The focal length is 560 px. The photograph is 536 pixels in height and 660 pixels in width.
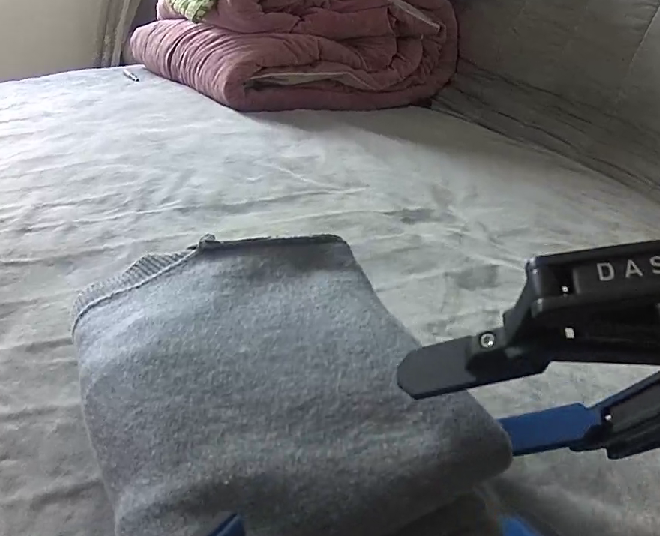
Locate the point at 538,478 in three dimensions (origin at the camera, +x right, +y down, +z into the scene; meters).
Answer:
(0.103, 0.101, 0.249)

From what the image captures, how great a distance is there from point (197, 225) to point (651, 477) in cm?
39.5

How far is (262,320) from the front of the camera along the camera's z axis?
0.257 m

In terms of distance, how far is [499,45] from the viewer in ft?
3.443

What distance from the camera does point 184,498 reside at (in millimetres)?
168

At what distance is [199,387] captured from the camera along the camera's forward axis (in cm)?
21.4

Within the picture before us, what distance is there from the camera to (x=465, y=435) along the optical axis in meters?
0.203

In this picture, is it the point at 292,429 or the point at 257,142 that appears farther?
the point at 257,142

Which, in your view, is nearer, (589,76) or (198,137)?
(198,137)

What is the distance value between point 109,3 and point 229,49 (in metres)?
1.494

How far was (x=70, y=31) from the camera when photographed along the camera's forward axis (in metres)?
2.086

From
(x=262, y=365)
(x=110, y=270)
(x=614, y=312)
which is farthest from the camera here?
(x=110, y=270)

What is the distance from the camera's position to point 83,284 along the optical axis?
1.212ft

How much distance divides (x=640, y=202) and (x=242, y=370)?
72.8 cm

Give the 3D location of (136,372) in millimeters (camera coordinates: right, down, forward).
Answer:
(-81, 40, 220)

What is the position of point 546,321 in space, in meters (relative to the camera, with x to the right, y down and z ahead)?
(0.064, 0.014, 0.157)

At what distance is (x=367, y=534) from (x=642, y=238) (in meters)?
0.601

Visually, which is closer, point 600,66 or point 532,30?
point 600,66

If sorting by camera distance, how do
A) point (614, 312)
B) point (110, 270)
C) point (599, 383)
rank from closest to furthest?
1. point (614, 312)
2. point (599, 383)
3. point (110, 270)

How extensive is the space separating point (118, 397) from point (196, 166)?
0.451 metres

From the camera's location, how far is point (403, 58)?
1.086 m

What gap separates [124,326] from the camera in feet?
0.835

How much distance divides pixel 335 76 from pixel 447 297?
70.0cm
